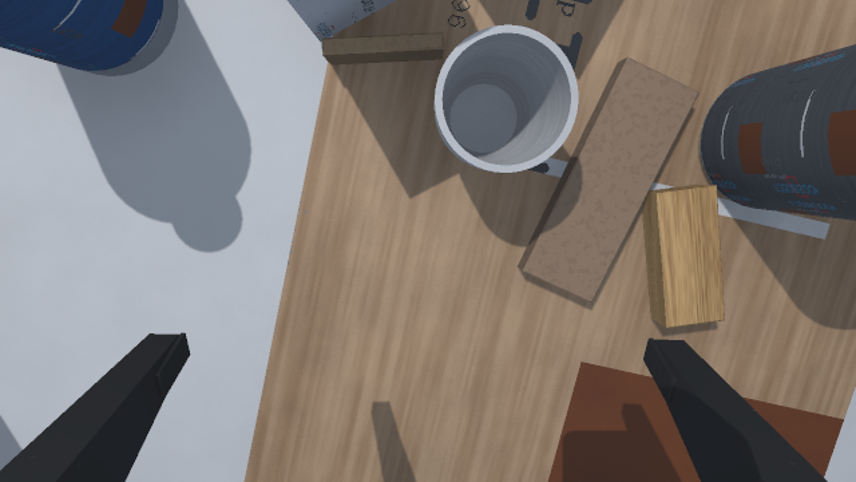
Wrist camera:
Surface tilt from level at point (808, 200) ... 90 degrees
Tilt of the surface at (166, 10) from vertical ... 0 degrees
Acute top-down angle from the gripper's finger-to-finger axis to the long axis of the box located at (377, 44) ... 4 degrees
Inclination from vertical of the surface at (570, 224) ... 90 degrees
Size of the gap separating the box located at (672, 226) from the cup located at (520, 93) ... 6.4 cm
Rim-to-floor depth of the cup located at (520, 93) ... 7.2 cm
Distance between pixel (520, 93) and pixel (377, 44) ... 6.8 cm
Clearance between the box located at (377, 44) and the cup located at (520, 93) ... 1.2 cm
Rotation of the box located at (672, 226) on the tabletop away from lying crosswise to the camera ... 82 degrees
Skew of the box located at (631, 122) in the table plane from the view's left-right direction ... 65 degrees
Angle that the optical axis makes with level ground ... 82 degrees
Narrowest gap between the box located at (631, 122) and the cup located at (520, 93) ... 2.6 cm
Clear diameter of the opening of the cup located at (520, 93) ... 4.5 cm
